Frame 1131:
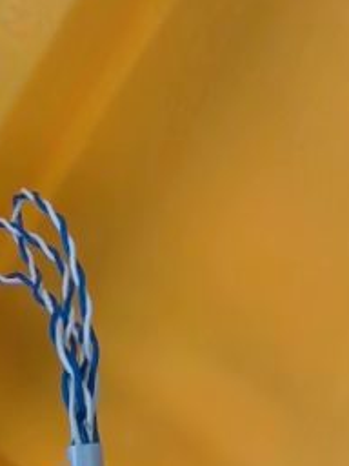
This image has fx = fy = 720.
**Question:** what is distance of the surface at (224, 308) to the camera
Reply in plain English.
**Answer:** The distance from the camera to the surface at (224, 308) is 21.8 centimetres.

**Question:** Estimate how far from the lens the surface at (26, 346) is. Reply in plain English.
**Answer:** The range from the camera to the surface at (26, 346) is 23.2 centimetres.

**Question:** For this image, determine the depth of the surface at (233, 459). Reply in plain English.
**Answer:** The range from the camera to the surface at (233, 459) is 22.7 centimetres.

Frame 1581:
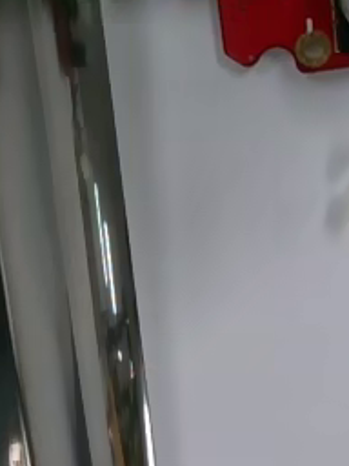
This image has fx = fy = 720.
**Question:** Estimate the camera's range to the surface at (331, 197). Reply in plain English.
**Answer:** Looking through the camera, the surface at (331, 197) is about 13.5 centimetres away.

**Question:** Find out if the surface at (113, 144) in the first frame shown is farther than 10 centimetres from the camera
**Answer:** Yes.

